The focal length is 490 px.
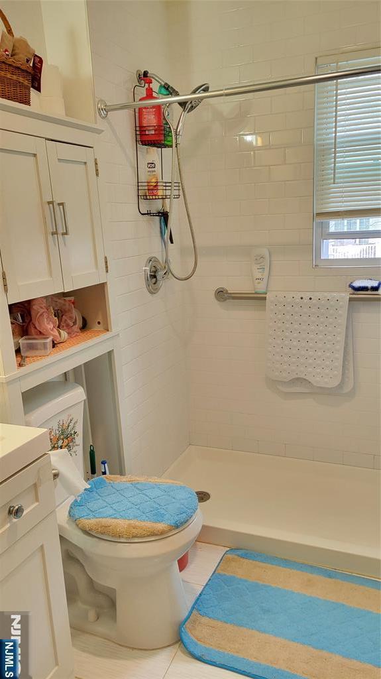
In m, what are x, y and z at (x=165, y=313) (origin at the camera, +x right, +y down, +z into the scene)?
(-0.14, -0.14, 2.69)

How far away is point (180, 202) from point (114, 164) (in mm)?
718

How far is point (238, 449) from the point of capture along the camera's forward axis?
300 centimetres

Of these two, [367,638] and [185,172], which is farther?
[185,172]

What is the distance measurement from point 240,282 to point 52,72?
145 cm

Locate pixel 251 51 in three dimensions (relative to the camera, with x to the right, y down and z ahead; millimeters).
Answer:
(311, -1470, 2506)

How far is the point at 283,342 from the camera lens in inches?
105

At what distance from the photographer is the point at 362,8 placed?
226cm

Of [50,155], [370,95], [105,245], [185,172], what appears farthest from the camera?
[185,172]

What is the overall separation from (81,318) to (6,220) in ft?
2.14

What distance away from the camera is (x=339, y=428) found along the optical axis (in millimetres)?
2713

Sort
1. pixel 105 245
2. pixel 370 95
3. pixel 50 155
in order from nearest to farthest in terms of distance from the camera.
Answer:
pixel 50 155 < pixel 105 245 < pixel 370 95

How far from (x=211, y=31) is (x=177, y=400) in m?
2.01

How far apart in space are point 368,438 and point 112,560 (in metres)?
1.61

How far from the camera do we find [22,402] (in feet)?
5.42

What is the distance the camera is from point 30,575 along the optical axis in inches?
51.8

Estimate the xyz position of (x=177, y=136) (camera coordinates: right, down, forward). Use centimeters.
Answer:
(-6, -91, 219)

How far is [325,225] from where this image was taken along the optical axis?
2.61m

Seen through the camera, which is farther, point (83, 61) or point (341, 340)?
point (341, 340)

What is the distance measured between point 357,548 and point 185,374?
1.36 meters

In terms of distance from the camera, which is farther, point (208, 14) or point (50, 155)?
point (208, 14)

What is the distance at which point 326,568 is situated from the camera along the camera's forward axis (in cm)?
210

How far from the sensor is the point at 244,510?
250cm
